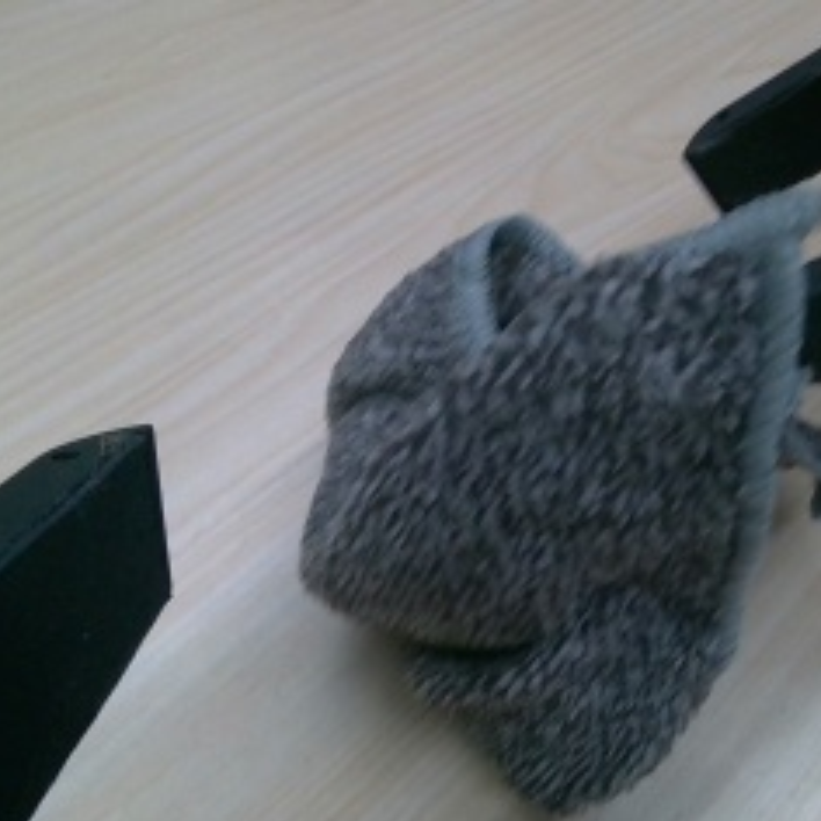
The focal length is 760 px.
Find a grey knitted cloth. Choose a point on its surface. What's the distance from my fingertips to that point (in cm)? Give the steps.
Where the fingertips would meet: pixel (516, 468), depth ~ 11.4 cm
Grey knitted cloth: pixel (568, 429), depth ~ 12.0 cm
Ahead = object depth - fingertip depth = 12.0 - 11.4 = 0.6 cm
Right of the fingertips ~ 0.9 cm
Down from the fingertips ~ -0.6 cm
Distance = sqrt(ahead**2 + right**2 + down**2) = sqrt(0.6**2 + 0.9**2 + (-0.6)**2) = 1.2 cm
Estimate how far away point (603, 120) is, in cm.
30.9
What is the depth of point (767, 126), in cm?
16.8
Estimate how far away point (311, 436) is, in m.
0.212
